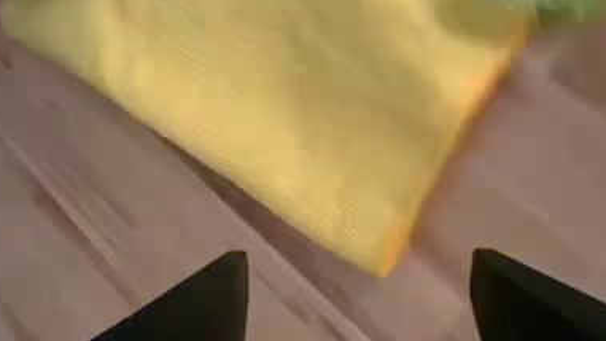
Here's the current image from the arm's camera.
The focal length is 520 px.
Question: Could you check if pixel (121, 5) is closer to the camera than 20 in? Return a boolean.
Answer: True

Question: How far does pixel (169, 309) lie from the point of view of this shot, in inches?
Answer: Close to 3.0 in.

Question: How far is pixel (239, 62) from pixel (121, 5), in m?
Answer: It's about 0.079 m.

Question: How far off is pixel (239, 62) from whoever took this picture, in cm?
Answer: Depth: 24.5 cm.

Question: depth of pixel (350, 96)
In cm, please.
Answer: Looks like 21.9 cm.

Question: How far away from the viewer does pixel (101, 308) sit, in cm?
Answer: It's roughly 31.9 cm from the lens.

